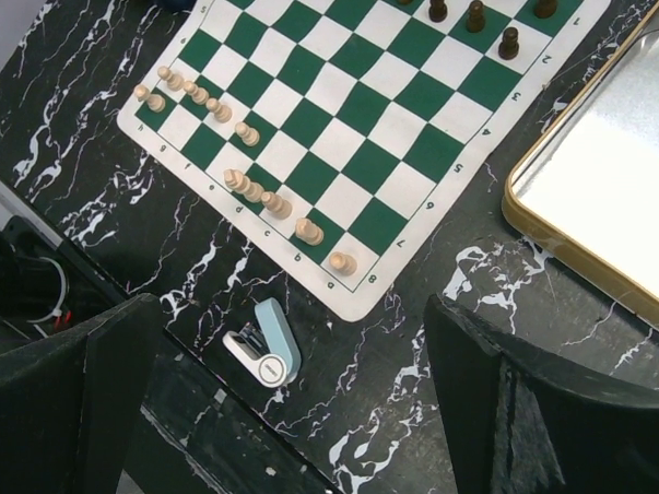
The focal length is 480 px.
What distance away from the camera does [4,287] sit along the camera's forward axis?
1.257 ft

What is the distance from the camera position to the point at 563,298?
13.60 inches

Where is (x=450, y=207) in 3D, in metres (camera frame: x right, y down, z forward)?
(0.096, -0.031, 0.379)

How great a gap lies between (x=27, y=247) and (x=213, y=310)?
0.756 feet

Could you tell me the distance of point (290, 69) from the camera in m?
0.439

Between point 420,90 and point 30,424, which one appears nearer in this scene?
point 30,424

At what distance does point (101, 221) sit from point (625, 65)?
480 millimetres

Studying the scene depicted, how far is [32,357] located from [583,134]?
38.0 centimetres

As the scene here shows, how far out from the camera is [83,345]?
0.320 ft

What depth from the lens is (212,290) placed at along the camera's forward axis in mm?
425

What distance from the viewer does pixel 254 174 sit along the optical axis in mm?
432

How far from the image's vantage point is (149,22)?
1.637ft

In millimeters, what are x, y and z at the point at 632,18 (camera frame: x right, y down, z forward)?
(230, -174, 365)

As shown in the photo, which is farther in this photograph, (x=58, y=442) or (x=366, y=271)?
(x=366, y=271)

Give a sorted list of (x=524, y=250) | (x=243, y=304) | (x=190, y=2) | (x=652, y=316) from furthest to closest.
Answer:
(x=190, y=2), (x=243, y=304), (x=524, y=250), (x=652, y=316)

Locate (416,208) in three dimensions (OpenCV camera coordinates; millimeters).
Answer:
(70, -31, 385)

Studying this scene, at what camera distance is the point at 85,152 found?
0.495 metres

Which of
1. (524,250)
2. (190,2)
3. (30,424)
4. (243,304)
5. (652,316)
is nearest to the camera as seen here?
(30,424)

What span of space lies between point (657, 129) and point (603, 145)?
0.118 ft

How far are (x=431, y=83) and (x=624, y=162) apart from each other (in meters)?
0.158

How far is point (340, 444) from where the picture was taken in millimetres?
372

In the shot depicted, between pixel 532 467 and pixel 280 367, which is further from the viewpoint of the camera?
pixel 280 367

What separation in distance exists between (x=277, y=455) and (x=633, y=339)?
0.918 feet
